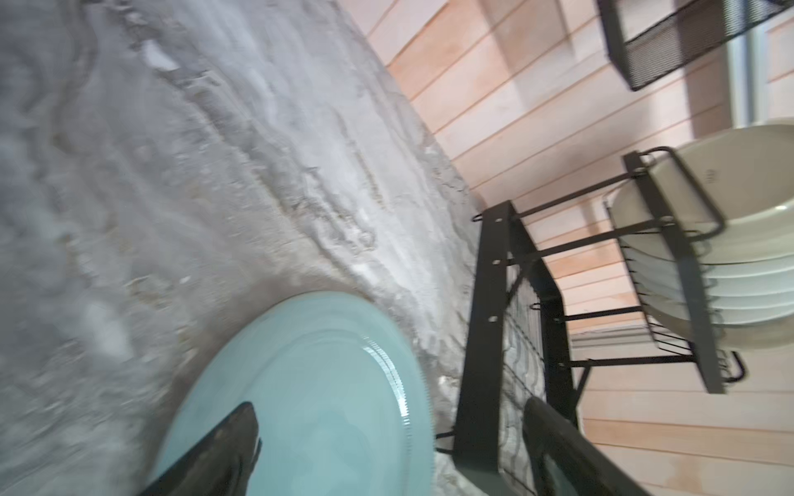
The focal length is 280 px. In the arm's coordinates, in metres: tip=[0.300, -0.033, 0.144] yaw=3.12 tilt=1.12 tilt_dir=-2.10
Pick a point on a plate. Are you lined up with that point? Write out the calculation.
Plate: at (321, 362)
Spot straight below the gripper: (237, 409)
Error right in the picture ≈ 0.056 m
Error up in the picture ≈ 0.029 m
Picture right, in the arm's axes = (cos(yaw), sin(yaw)) = (cos(3.12), sin(3.12)) = (-1.000, 0.022)
Picture up, in the arm's axes = (-sin(yaw), cos(yaw)) = (-0.022, -1.000)
Move = error right × picture right + error up × picture up = 0.056 × (-1.000, 0.022) + 0.029 × (-0.022, -1.000) = (-0.057, -0.028) m
New position = tip + move = (0.300, -0.033) + (-0.057, -0.028) = (0.243, -0.061) m
Length of the move = √((-0.057)² + (-0.028)²) = 0.064 m
Lined up (within 0.02 m)? 0.064 ≥ 0.02, so no
